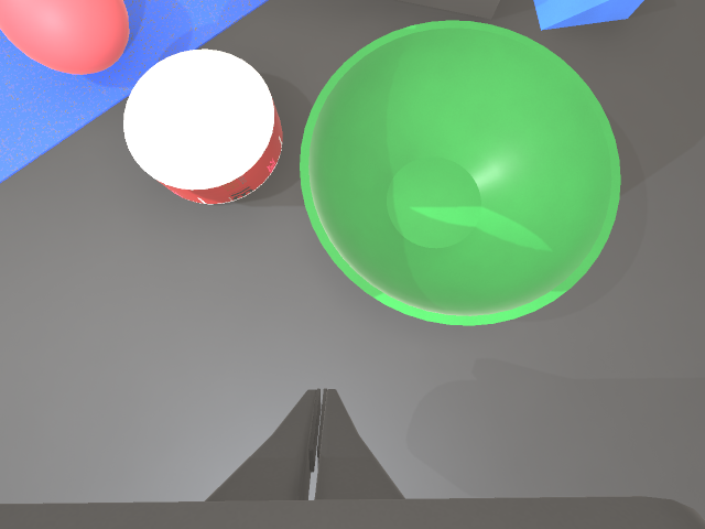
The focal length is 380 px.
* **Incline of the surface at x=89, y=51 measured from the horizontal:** 89°
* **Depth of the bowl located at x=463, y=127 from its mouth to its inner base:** 5.8 cm
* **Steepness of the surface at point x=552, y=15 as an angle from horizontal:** 29°
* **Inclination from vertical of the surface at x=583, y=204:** 21°
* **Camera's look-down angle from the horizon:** 81°
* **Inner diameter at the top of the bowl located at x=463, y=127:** 14.3 cm
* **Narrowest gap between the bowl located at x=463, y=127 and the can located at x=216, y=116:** 3.1 cm
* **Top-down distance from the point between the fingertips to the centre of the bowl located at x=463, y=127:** 11.7 cm
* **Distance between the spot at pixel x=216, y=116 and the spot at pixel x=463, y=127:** 14.4 cm
